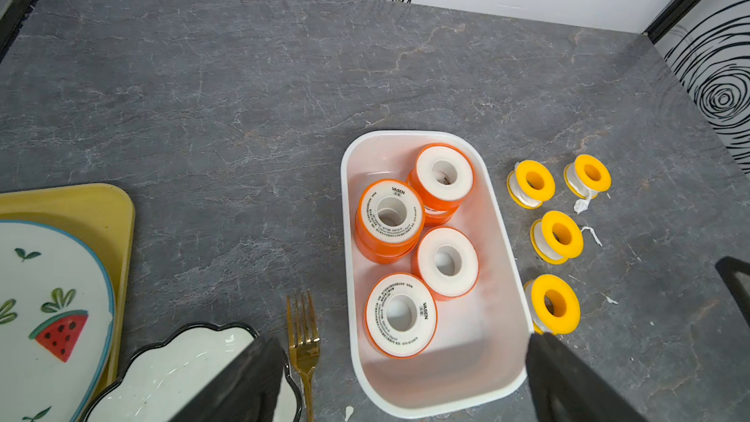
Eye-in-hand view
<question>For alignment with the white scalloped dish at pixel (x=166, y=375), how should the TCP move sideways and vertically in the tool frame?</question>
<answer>left: 0.189 meters; down: 0.158 meters</answer>
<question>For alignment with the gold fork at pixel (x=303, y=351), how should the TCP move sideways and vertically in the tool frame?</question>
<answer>left: 0.091 meters; down: 0.176 meters</answer>
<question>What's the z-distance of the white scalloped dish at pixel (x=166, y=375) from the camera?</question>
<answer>0.245 meters</answer>
